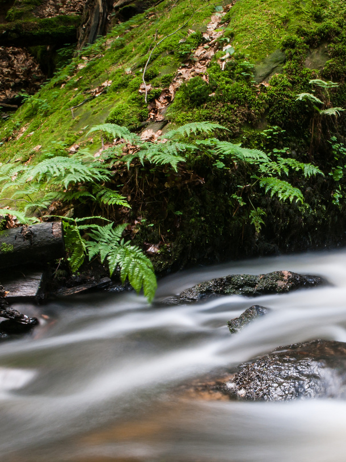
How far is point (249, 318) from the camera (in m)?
4.86
